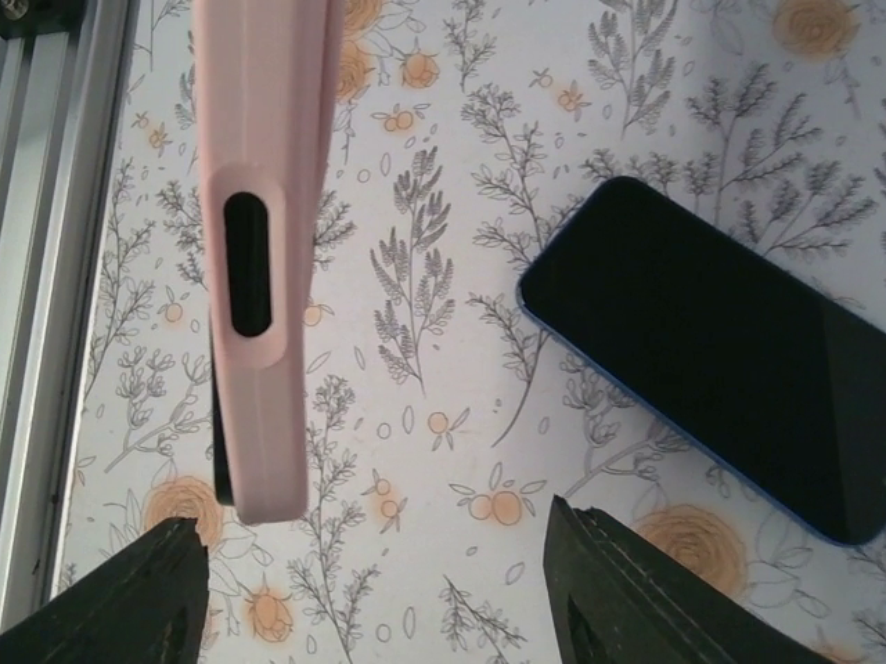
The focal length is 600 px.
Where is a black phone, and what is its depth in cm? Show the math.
Position in the image: (789, 388)
Edges: (686, 436), (795, 279)
Apparent size = √((795 - 686)² + (436 - 279)²) = 191 px
Actual size ≈ 7.1 cm
Depth = focal length · actual size / apparent size = 600 · 7.1 / 191 = 22.3 cm
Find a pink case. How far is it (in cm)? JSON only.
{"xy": [263, 40], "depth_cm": 6.2}
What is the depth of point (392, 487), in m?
0.24
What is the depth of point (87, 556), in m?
0.27
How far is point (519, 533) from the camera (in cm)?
22.9
